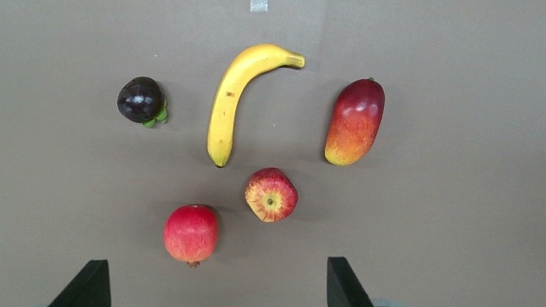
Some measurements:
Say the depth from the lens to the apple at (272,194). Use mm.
Somewhere near 482 mm.
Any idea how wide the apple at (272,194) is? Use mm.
Best guess: 62 mm.
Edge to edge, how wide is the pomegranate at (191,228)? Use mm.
About 72 mm, judging by the image.
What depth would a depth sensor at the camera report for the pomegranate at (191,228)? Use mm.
Estimated at 489 mm.
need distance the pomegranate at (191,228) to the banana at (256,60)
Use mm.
237 mm
